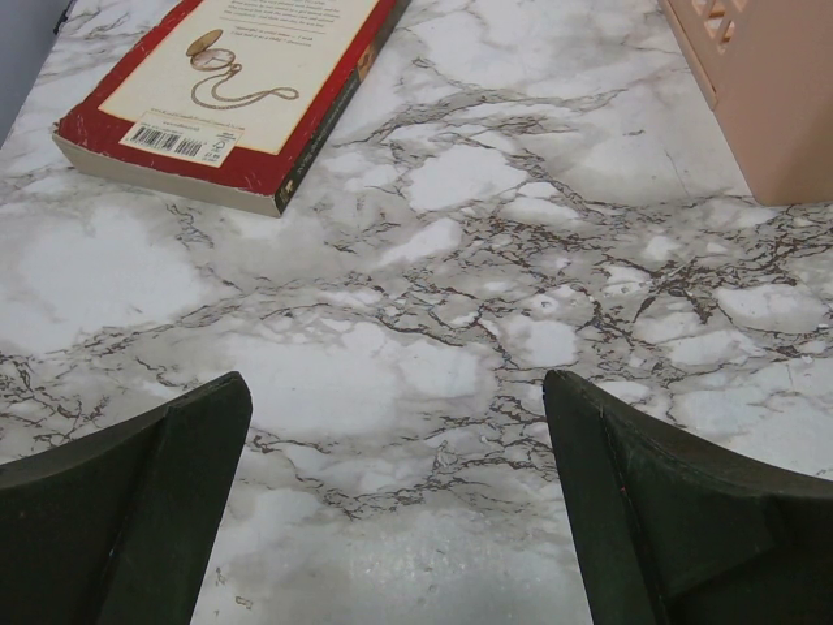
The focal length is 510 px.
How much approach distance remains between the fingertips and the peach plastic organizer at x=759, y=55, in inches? About 5.7 in along the axis.
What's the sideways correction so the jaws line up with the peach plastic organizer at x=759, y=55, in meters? Estimate: 0.154 m right.
